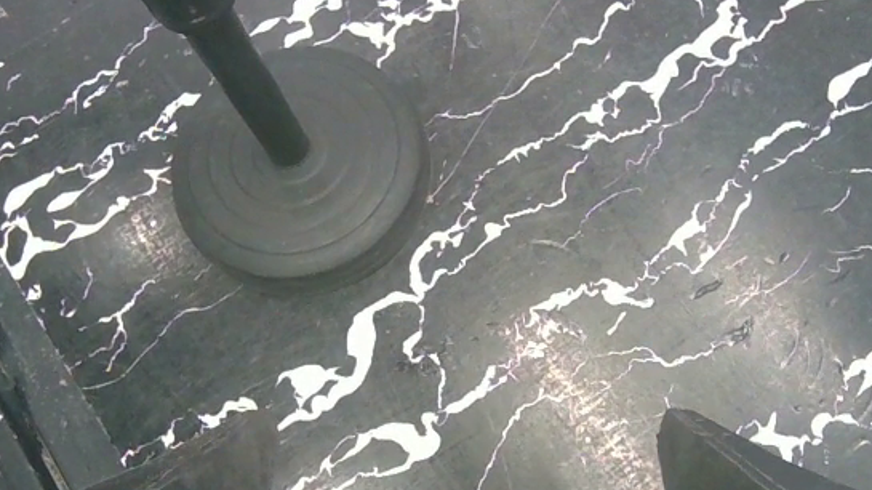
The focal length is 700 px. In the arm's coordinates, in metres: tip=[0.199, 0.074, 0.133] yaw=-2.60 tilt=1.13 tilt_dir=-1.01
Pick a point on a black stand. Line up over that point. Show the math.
Black stand: at (301, 172)
Spot straight below the gripper: (480, 466)
Offset right in the image ≈ -0.068 m
Offset up in the image ≈ 0.113 m
Image right, in the arm's axes = (cos(yaw), sin(yaw)) = (cos(-2.60), sin(-2.60)) = (-0.857, -0.516)
Image up, in the arm's axes = (-sin(yaw), cos(yaw)) = (0.516, -0.857)
Move = offset right · image right + offset up · image up = -0.068 · (-0.857, -0.516) + 0.113 · (0.516, -0.857) = (0.117, -0.062) m
New position = tip + move = (0.199, 0.074) + (0.117, -0.062) = (0.316, 0.012) m
Length of the move = √(0.117² + (-0.062)²) = 0.132 m
Lined up before the move (within 0.02 m)? 0.132 ≥ 0.02, so no
